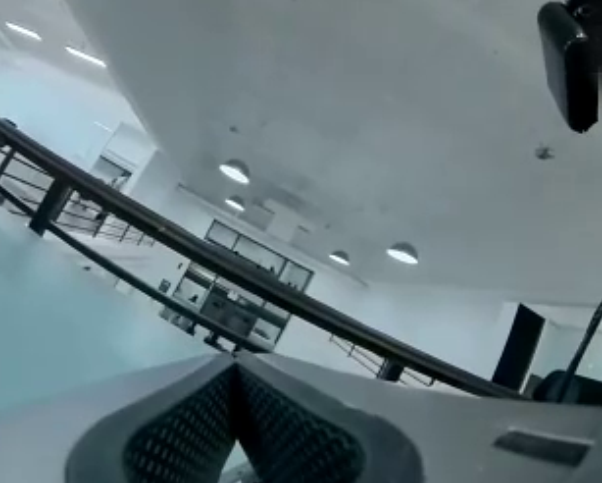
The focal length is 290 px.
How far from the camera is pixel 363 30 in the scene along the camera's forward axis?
244.9cm

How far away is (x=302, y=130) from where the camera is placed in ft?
13.745

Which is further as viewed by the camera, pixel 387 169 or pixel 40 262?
pixel 387 169

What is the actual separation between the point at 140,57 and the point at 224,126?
2104mm

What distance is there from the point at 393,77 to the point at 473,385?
2876mm

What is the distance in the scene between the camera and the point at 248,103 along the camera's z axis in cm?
400.9

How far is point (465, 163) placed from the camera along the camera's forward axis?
3534 mm

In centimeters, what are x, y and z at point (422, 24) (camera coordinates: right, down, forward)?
(117.2, -186.5, 220.4)

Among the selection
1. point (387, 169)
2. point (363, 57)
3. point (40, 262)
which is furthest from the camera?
point (387, 169)

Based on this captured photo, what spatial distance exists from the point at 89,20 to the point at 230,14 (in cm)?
153.7

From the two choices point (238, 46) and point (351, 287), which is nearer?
point (238, 46)

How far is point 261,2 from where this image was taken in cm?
243.3

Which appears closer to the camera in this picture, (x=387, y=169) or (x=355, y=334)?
(x=355, y=334)

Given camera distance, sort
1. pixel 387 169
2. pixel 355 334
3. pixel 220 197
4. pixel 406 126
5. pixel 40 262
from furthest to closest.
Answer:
pixel 220 197 > pixel 387 169 > pixel 406 126 > pixel 355 334 > pixel 40 262

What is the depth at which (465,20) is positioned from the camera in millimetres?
2010

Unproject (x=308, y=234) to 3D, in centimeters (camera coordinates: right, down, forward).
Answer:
(20.0, -16.5, 737.5)

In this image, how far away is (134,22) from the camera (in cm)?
224.9

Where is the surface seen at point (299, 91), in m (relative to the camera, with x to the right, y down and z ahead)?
(0.026, -1.902, 3.492)

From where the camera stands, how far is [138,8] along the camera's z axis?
7.024 feet

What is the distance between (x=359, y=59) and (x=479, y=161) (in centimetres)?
192.0

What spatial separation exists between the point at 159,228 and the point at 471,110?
3.277 m

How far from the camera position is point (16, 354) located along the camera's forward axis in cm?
28.2

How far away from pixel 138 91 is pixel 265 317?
5.903 metres
